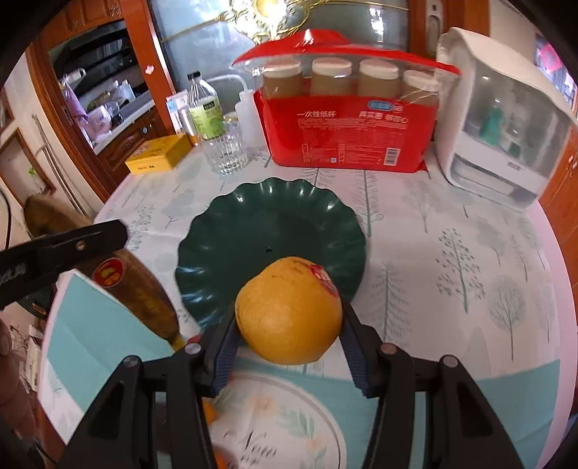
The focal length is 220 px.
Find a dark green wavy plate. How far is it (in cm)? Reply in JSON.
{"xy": [270, 220], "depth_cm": 30.9}
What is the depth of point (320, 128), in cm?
29.6
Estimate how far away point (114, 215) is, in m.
0.396
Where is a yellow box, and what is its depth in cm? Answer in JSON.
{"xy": [157, 155], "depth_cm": 42.0}
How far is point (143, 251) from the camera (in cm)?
31.9
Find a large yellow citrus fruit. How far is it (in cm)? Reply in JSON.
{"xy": [288, 310], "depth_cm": 8.6}
